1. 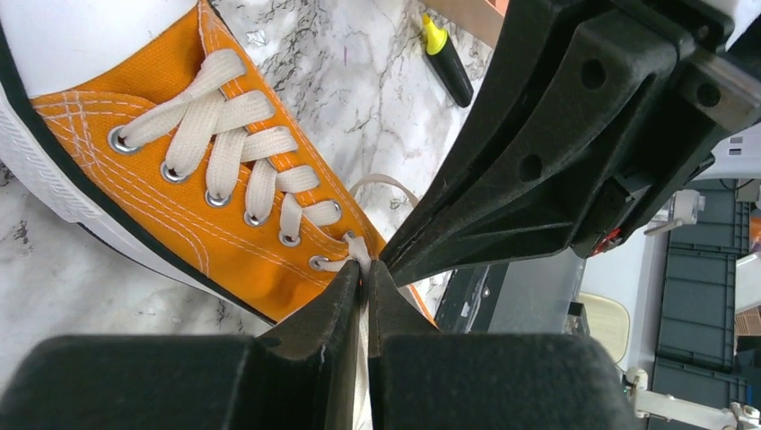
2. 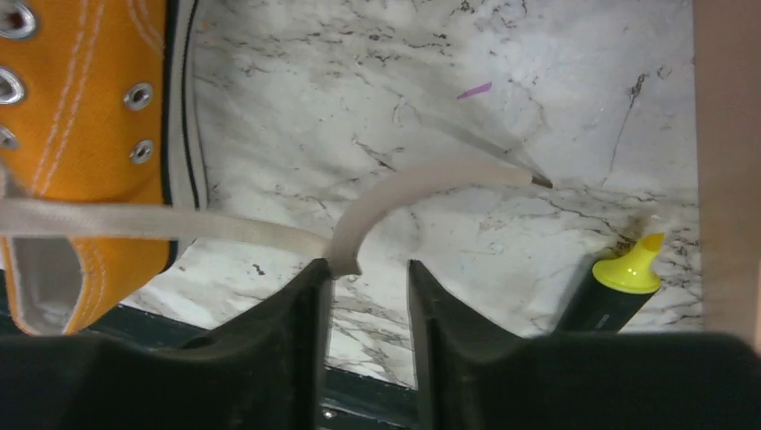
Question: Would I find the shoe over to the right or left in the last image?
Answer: Left.

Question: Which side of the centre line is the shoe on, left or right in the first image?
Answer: Left.

